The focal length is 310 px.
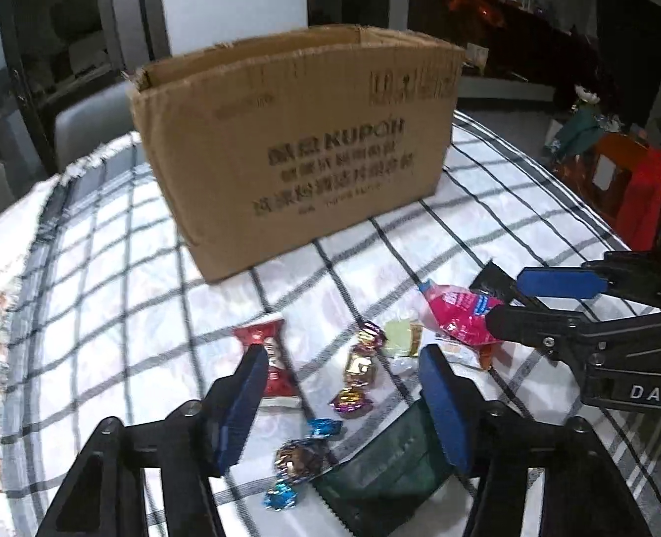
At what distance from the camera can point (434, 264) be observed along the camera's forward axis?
0.24m

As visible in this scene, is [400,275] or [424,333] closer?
[424,333]

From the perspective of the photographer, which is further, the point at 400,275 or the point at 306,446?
the point at 400,275

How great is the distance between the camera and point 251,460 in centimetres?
14.8

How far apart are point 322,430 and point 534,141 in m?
2.74

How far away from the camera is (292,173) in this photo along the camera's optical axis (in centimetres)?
19.1

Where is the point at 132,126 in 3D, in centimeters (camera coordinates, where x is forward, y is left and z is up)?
(48.8, 41.8, 29.6)

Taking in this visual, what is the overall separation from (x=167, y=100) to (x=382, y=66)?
0.13m

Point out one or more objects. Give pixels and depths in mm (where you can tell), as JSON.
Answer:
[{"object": "cardboard box", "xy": [298, 153], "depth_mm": 182}, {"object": "red candy packet", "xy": [275, 360]}, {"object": "pink-red bag", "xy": [456, 314], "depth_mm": 176}, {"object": "dark green packet", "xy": [387, 470], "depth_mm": 136}]

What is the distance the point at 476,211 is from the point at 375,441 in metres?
0.23

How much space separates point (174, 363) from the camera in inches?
7.38

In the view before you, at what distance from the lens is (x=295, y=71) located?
140mm

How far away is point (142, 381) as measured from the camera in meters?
0.18

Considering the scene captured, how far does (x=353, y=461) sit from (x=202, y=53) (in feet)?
1.09

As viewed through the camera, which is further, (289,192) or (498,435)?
(289,192)

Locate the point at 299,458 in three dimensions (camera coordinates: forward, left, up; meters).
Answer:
(0.137, 0.017, -0.099)

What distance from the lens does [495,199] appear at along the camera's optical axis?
11.46 inches

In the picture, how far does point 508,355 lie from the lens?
182 millimetres
